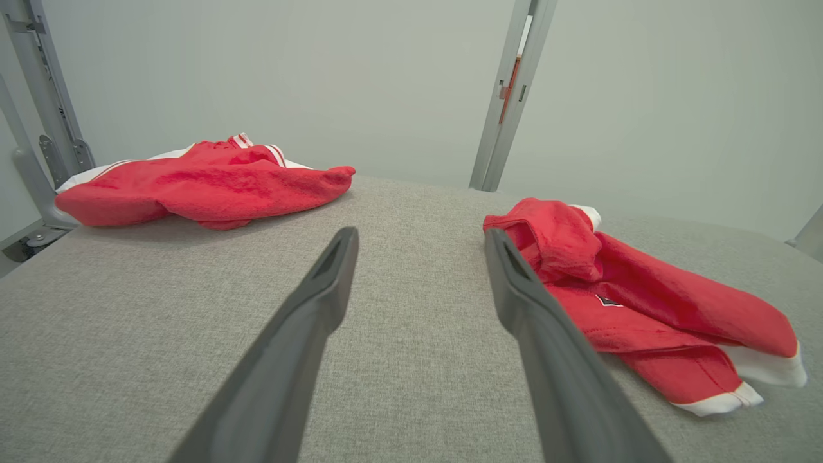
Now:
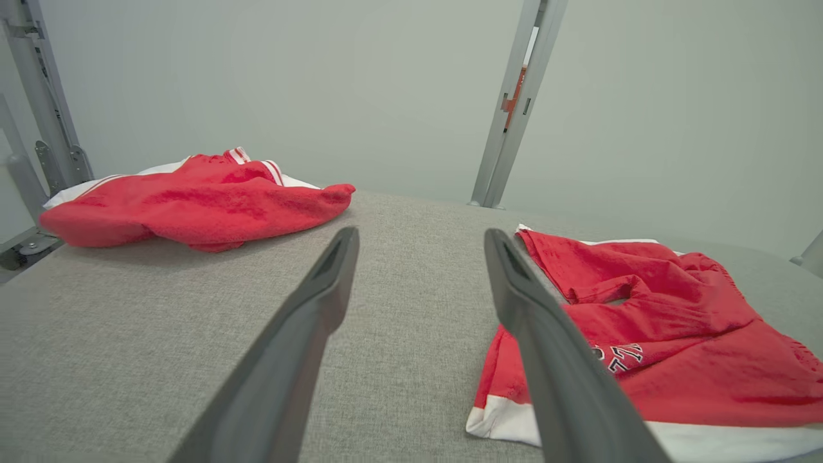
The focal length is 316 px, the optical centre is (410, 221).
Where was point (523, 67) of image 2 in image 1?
[517, 56]
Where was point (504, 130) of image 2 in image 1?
[501, 115]
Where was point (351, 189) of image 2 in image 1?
[351, 171]
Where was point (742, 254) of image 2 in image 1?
[732, 233]
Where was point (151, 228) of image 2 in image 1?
[164, 204]
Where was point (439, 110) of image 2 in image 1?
[436, 99]
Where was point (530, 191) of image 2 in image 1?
[527, 177]
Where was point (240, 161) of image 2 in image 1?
[244, 145]
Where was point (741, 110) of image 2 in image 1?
[732, 95]
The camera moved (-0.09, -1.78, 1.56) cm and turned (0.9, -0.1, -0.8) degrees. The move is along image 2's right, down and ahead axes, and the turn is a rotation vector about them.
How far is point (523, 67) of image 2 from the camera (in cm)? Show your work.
In image 1: (517, 56)
Lens distortion: small
Without the rotation = (517, 56) rotated by (-0.9, 0.1, 0.8) degrees = (519, 64)
Shift in x = 519 - 523 = -4 px, too small to triangulate
Depth ~ 64.6 cm
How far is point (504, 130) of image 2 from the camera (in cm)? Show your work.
In image 1: (501, 115)
Lens distortion: small
Without the rotation = (501, 115) rotated by (-0.9, 0.1, 0.8) degrees = (503, 122)
Shift in y = 122 - 130 = -8 px, too small to triangulate
Depth ~ 70.8 cm
